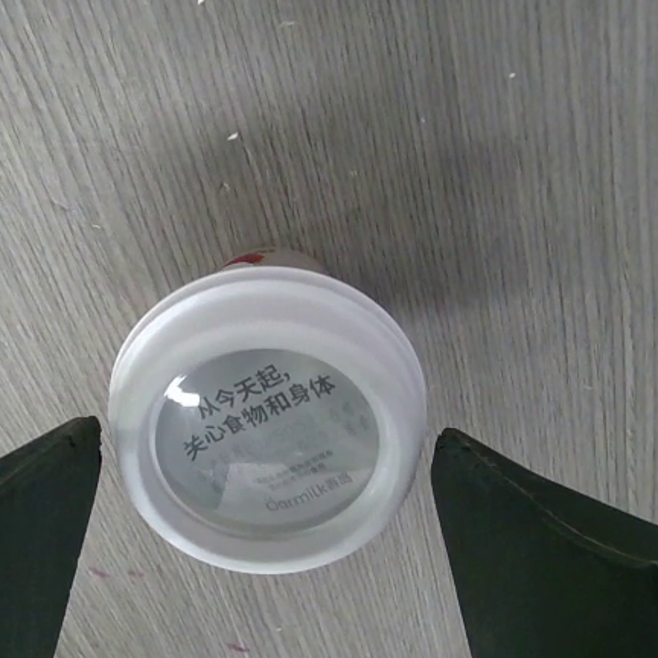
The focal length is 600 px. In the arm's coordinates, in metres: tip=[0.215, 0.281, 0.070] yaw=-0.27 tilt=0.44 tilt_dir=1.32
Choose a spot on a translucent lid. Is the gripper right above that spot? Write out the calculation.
Translucent lid: pixel (265, 434)
Where the gripper would land: (262, 436)
Gap right in the image ≈ 0.001 m
Gap up in the image ≈ 0.008 m
Image right, in the arm's axes = (cos(yaw), sin(yaw)) = (cos(-0.27), sin(-0.27)) = (0.964, -0.267)
Image up, in the arm's axes = (-sin(yaw), cos(yaw)) = (0.267, 0.964)
Move = gap right × image right + gap up × image up = 0.001 × (0.964, -0.267) + 0.008 × (0.267, 0.964) = (0.003, 0.007) m
New position = tip + move = (0.215, 0.281) + (0.003, 0.007) = (0.218, 0.288) m
Length of the move = √(0.003² + 0.007²) = 0.008 m
Lined up (within 0.02 m)? 0.008 < 0.02, so yes
